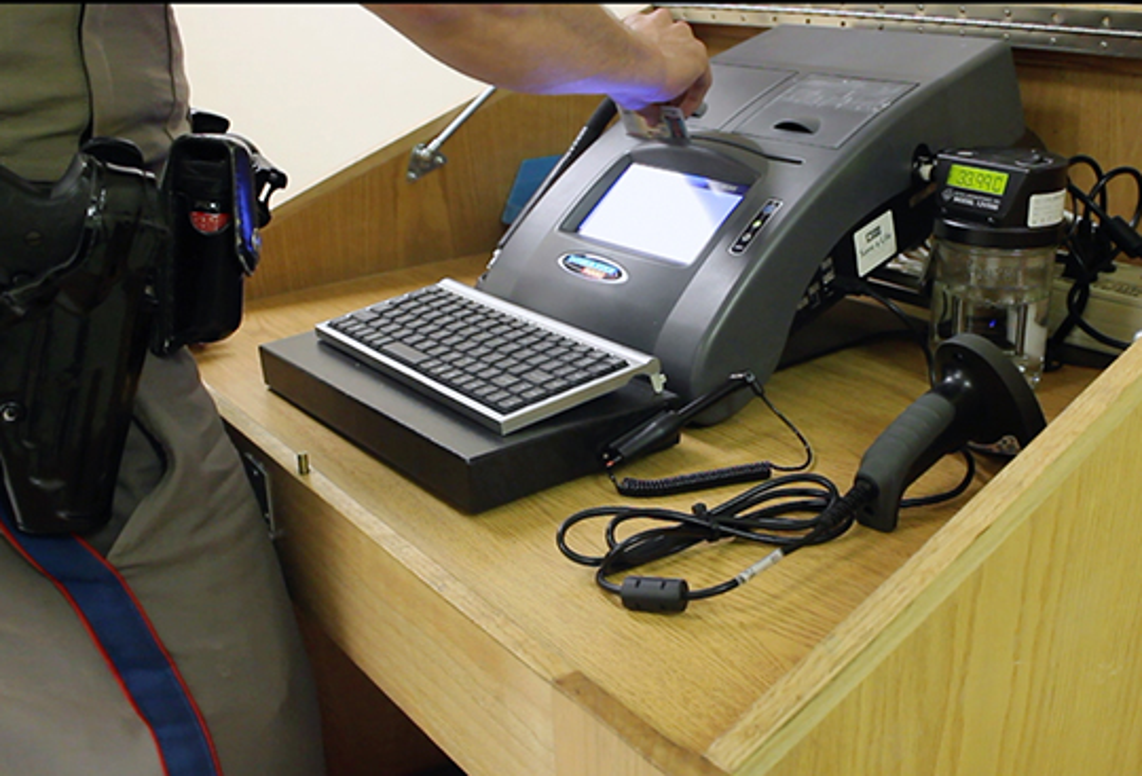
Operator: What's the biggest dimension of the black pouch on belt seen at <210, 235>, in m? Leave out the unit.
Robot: 0.15
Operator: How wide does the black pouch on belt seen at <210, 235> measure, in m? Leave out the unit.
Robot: 0.06
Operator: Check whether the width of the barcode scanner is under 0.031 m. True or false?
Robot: false
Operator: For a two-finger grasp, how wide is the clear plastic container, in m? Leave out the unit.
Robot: 0.11
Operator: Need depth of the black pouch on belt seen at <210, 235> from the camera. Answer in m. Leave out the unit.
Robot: 1.22
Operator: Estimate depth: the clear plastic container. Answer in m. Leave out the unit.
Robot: 1.29
